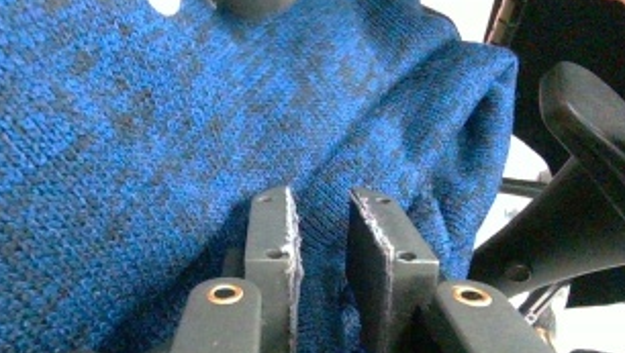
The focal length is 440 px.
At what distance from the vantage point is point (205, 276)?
9.0cm

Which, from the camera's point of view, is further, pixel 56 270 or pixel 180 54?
pixel 180 54

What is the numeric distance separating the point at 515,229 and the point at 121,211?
381 mm

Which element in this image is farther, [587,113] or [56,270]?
[587,113]

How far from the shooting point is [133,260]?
8.9 centimetres

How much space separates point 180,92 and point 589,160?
29.6 centimetres

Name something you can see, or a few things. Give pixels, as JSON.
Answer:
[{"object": "blue knit", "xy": [54, 158]}]

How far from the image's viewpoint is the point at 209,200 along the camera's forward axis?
3.61 inches

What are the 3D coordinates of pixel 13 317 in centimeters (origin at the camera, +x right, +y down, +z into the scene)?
(-4.7, 2.2, 6.5)

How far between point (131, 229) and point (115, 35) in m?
0.042

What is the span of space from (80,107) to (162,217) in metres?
0.028

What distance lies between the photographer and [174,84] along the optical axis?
10.5 centimetres

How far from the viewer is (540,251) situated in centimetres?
38.9

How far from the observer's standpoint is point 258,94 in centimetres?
12.8

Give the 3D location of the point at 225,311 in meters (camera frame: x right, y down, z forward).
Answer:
(-0.013, 0.020, 0.064)

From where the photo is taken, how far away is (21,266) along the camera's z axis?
6.6 centimetres

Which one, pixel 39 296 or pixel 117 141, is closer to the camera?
pixel 39 296

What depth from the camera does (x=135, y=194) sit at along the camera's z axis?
0.310 ft
